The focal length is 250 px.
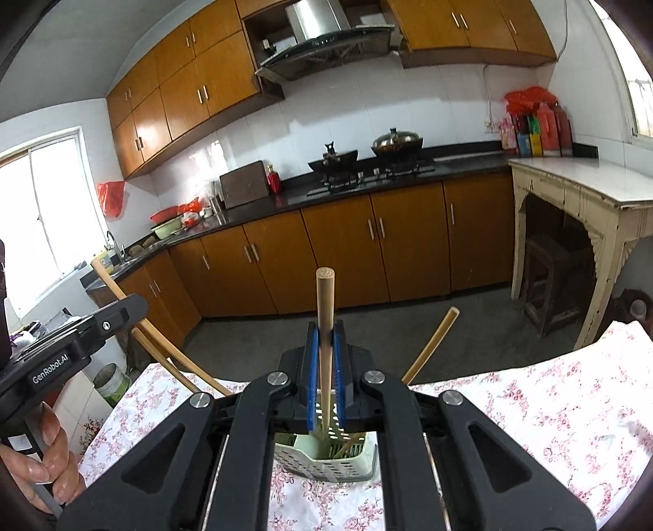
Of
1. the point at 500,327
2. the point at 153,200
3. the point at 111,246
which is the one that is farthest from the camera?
the point at 153,200

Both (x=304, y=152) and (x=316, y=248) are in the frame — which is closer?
(x=316, y=248)

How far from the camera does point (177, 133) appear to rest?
55.81 inches

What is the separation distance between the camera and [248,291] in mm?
1662

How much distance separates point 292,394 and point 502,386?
369 millimetres

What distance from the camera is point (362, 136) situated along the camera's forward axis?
1567mm

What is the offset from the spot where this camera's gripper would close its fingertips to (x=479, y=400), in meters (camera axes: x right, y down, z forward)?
(0.222, 0.160, 0.148)

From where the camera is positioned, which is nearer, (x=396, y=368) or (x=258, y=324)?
(x=396, y=368)

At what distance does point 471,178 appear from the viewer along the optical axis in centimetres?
104.7

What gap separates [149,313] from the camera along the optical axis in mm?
1407

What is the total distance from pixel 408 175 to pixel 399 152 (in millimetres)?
185

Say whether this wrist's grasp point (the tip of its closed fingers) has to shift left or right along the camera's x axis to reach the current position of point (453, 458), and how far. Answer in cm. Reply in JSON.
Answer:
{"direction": "right", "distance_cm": 3.3}

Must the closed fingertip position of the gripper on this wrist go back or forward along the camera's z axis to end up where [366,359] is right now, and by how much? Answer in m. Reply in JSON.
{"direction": "back", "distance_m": 0.037}

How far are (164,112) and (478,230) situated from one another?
88.85 inches

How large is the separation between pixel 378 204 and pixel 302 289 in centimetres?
70.1

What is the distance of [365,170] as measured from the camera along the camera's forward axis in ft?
4.637

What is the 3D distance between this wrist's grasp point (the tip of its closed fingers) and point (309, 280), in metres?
1.396

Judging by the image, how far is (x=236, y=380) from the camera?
4.134ft

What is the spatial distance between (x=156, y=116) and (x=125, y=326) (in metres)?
2.097

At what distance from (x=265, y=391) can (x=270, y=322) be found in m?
1.722

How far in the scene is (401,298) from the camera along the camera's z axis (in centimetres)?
146.5

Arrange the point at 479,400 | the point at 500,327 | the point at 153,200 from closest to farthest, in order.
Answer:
the point at 479,400
the point at 500,327
the point at 153,200

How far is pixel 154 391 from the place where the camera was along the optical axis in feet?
1.461

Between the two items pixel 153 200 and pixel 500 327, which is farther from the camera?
pixel 153 200

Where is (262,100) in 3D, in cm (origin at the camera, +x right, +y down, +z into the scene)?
(-42.7, -109.8, 137.9)

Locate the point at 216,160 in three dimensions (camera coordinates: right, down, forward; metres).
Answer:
(-0.932, -0.884, 1.857)

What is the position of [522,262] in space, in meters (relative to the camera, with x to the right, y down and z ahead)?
(1.070, -0.018, 1.071)
